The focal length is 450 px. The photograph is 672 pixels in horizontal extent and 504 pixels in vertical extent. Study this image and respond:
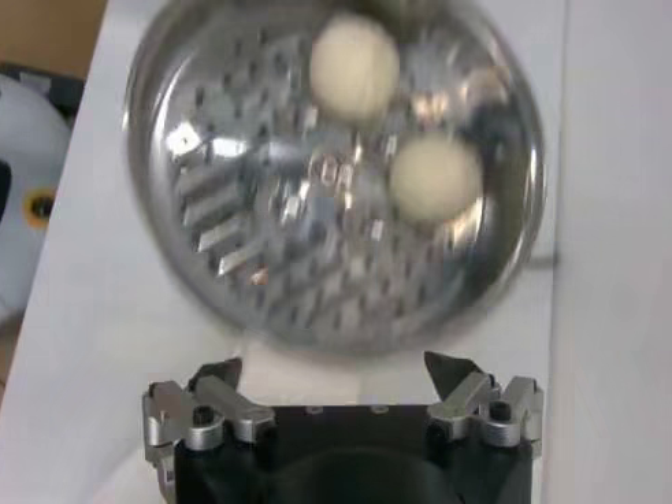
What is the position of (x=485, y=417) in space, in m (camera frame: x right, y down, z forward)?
(0.051, 0.057, 0.156)

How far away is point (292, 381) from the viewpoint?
0.287 metres

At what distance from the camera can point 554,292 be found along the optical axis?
0.578 metres

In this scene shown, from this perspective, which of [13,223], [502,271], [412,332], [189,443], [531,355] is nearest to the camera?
[189,443]

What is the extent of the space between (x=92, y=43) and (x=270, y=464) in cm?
140.5

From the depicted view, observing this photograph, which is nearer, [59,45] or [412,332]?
[412,332]

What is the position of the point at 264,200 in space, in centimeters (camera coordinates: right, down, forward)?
(-5.7, -4.1, 35.8)

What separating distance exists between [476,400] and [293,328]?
20.1cm

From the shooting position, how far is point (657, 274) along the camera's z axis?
1.547ft

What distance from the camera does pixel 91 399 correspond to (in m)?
0.428

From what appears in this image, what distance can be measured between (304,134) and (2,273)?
2.667 ft

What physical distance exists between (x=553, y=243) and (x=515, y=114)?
28.2 cm

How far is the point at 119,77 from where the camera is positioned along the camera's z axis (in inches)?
19.38

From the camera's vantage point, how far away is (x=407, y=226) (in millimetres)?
389

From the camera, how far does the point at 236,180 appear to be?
35.4 cm

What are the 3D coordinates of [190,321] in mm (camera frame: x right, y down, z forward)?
(-152, 72, 464)

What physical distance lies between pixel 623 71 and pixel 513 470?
1.918 ft

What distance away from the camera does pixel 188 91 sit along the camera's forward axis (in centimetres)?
35.2

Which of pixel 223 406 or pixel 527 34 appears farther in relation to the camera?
pixel 527 34

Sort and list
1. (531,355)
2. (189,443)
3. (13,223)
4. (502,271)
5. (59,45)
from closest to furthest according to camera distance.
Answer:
(189,443), (502,271), (531,355), (13,223), (59,45)

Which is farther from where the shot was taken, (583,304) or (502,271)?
(583,304)

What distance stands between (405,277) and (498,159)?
0.121 m

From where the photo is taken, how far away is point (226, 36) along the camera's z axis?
1.194 feet
